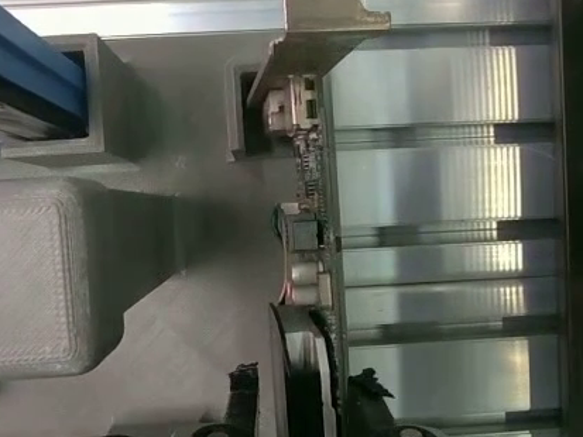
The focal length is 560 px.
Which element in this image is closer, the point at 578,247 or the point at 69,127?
the point at 69,127

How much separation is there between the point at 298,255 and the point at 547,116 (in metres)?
0.138

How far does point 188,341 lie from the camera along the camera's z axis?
0.217 meters

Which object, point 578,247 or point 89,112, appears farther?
point 578,247

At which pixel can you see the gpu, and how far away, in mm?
(307, 299), 149 mm

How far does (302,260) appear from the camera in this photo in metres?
0.148

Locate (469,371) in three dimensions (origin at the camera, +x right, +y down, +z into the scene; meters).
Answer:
(0.073, 0.063, 0.229)

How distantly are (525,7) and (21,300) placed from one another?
0.222 m

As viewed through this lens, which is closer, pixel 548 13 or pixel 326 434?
pixel 326 434

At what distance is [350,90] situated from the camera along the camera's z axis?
0.731 ft

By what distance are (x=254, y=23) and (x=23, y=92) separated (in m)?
0.114

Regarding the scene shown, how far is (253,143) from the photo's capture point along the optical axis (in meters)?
0.191

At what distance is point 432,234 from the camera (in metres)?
0.226

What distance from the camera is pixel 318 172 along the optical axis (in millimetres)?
142

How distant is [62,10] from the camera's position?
21.7 centimetres

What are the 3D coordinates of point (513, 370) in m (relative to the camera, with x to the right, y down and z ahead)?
(0.091, 0.062, 0.229)

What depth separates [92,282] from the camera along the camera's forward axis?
0.075 meters

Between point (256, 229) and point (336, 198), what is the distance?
3.4cm
